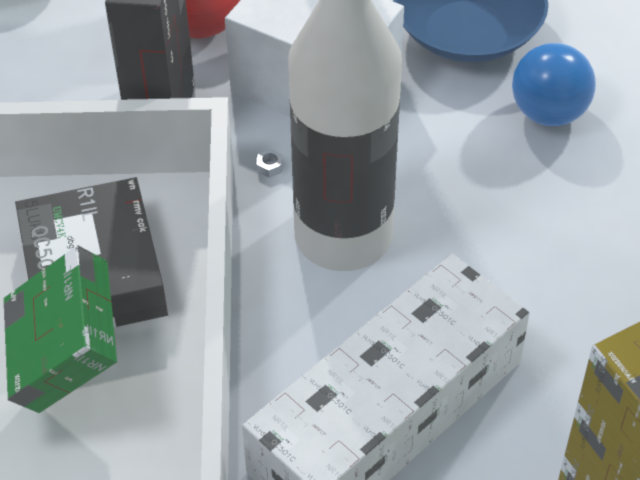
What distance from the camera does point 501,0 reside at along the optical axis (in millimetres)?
1247

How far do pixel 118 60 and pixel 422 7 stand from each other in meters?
0.30

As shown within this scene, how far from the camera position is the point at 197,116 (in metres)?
1.08

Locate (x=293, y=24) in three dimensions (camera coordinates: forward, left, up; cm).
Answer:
(112.2, 2.1, 16.9)

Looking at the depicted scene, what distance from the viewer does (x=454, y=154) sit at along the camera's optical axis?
1149mm

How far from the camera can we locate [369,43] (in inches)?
36.15

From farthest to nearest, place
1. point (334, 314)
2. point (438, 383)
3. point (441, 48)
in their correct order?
point (441, 48)
point (334, 314)
point (438, 383)

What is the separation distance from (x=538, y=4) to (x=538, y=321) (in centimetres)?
31.1

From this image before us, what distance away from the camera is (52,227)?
41.45 inches

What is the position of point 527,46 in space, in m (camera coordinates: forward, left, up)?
(1.225, -0.178, 0.166)

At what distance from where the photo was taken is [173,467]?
972mm

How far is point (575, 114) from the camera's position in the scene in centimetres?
113.5

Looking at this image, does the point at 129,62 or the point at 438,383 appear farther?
the point at 129,62

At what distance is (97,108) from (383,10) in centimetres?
23.9

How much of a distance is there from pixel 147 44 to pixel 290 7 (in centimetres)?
13.8

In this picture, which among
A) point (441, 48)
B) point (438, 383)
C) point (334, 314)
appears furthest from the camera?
point (441, 48)

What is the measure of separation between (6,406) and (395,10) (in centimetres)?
42.9

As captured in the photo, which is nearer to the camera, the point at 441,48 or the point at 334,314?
the point at 334,314

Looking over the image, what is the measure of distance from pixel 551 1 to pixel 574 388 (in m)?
0.40

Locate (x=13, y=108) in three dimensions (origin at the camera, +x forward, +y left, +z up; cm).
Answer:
(108.1, 23.2, 10.0)

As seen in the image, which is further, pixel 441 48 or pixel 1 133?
pixel 441 48

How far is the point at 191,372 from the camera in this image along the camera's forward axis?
3.343 ft

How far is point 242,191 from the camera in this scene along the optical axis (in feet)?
3.70
